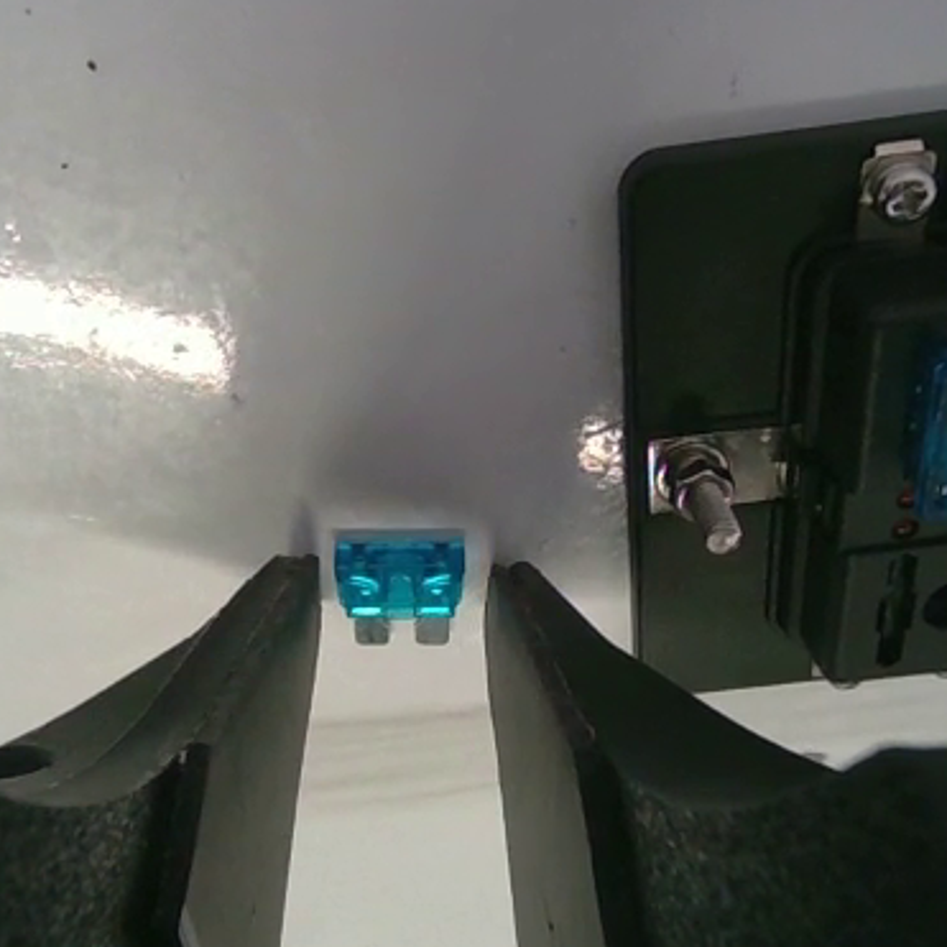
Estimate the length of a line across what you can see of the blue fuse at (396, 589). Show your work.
Actual span: about 1.8 cm
Opposite edges: (340, 589), (460, 589)
Span in pixels = 460 - 340 = 120 px
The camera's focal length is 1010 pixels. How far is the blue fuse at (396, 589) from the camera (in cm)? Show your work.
Depth = focal length * actual span / span in pixels = 1010 * 1.8 / 120 = 15.2 cm
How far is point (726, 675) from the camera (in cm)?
15.6
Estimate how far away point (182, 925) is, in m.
0.061
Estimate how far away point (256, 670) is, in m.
0.098
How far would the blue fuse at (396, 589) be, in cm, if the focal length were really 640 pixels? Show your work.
Depth = focal length * actual span / span in pixels = 640 * 1.8 / 120 = 9.6 cm
